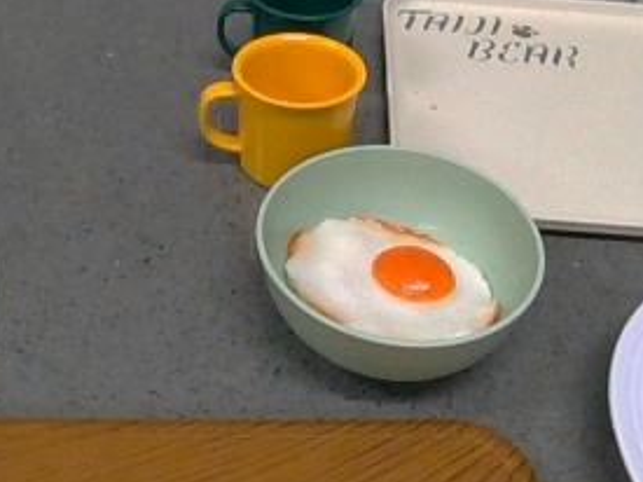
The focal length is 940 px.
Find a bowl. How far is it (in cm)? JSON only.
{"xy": [424, 190], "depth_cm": 49.2}
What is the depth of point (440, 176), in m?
0.488
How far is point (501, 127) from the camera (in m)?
0.612
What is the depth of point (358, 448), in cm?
38.9
